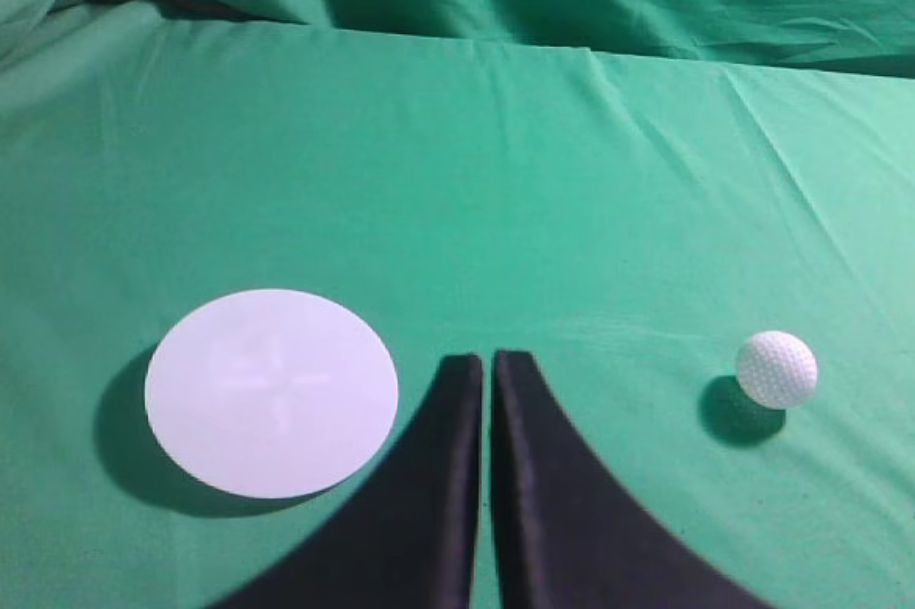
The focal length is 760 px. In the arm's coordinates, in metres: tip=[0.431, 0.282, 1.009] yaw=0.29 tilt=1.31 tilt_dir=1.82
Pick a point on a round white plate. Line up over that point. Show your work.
Round white plate: at (272, 387)
Spot straight below the gripper: below the image
Offset right in the image ≈ -0.076 m
Offset up in the image ≈ 0.168 m
Image right, in the arm's axes = (cos(yaw), sin(yaw)) = (cos(0.29), sin(0.29)) = (0.958, 0.286)
Image up, in the arm's axes = (-sin(yaw), cos(yaw)) = (-0.286, 0.958)
Move = offset right × image right + offset up × image up = -0.076 × (0.958, 0.286) + 0.168 × (-0.286, 0.958) = (-0.121, 0.139) m
Target = tip + move = (0.431, 0.282) + (-0.121, 0.139) = (0.310, 0.421) m
Length of the move = √((-0.121)² + 0.139²) = 0.184 m
Already lined up (within 0.02 m)? 0.184 ≥ 0.02, so no
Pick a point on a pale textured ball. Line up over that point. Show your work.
Pale textured ball: at (775, 366)
Spot straight below the gripper: below the image
Offset right in the image ≈ 0.171 m
Offset up in the image ≈ 0.190 m
Image right, in the arm's axes = (cos(yaw), sin(yaw)) = (cos(0.29), sin(0.29)) = (0.958, 0.286)
Image up, in the arm's axes = (-sin(yaw), cos(yaw)) = (-0.286, 0.958)
Move = offset right × image right + offset up × image up = 0.171 × (0.958, 0.286) + 0.190 × (-0.286, 0.958) = (0.109, 0.231) m
Target = tip + move = (0.431, 0.282) + (0.109, 0.231) = (0.540, 0.513) m
Length of the move = √(0.109² + 0.231²) = 0.255 m
Already lined up (within 0.02 m)? 0.255 ≥ 0.02, so no
